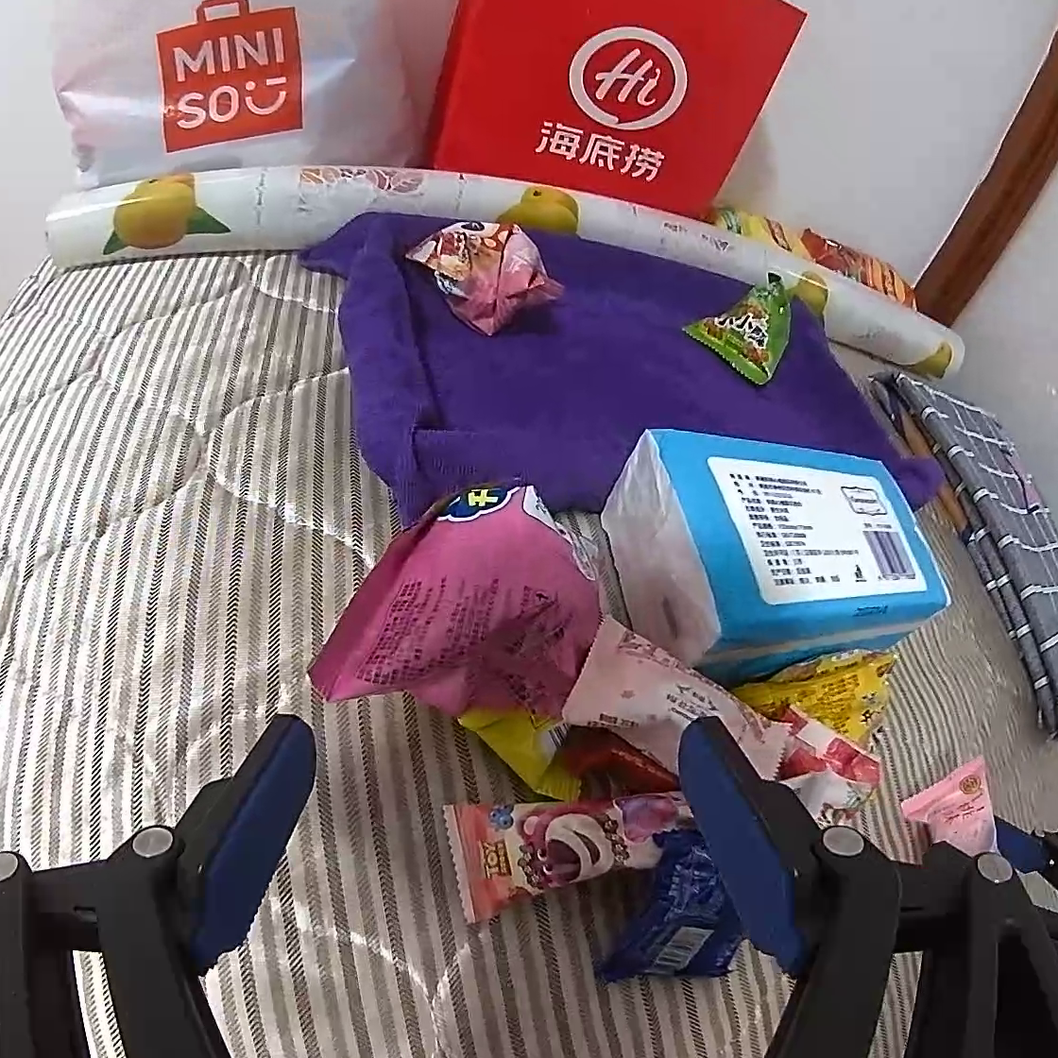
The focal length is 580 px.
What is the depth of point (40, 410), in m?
0.216
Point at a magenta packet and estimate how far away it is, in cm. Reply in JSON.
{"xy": [478, 607], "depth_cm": 15.8}
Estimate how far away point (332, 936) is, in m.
0.145
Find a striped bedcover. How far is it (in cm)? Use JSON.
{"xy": [147, 514], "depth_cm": 20.5}
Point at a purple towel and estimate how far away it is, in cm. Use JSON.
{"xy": [546, 402], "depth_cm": 28.7}
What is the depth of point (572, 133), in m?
0.322
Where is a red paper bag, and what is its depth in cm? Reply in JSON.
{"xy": [604, 109], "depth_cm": 30.3}
